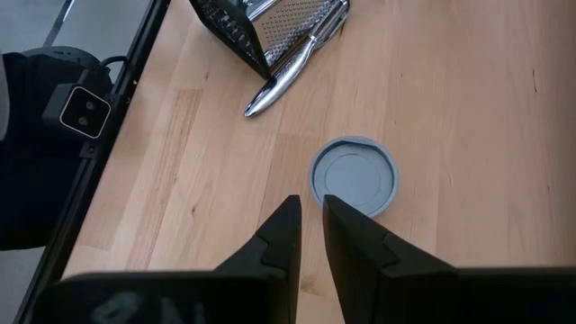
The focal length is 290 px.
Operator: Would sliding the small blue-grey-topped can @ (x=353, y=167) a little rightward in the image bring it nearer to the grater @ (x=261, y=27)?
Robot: No
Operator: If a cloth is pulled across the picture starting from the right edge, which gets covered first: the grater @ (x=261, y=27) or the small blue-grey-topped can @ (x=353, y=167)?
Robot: The small blue-grey-topped can
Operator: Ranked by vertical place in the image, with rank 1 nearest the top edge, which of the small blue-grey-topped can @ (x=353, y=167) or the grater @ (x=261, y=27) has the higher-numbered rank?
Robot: The small blue-grey-topped can
